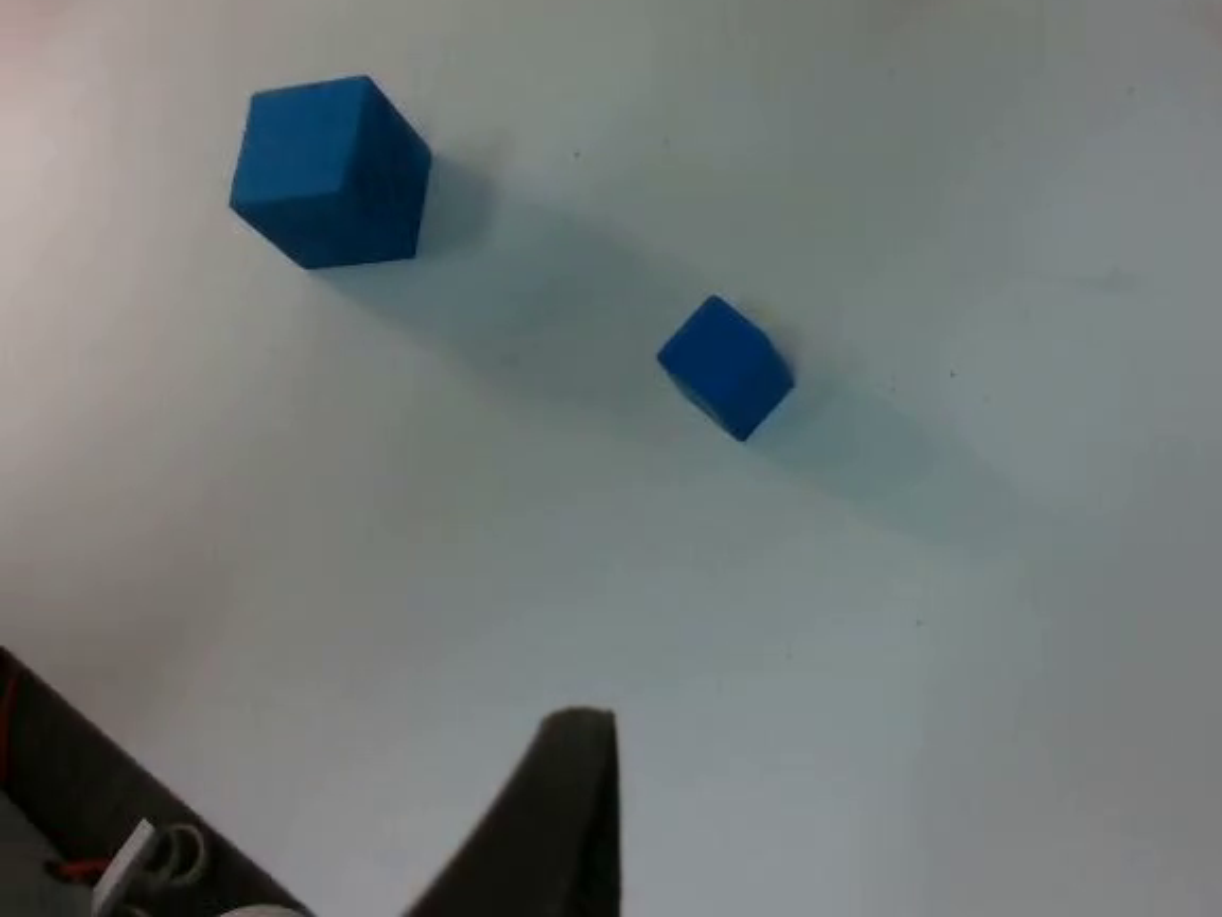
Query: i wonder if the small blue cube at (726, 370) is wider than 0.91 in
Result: yes
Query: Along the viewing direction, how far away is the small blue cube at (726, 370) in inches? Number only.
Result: 15.9
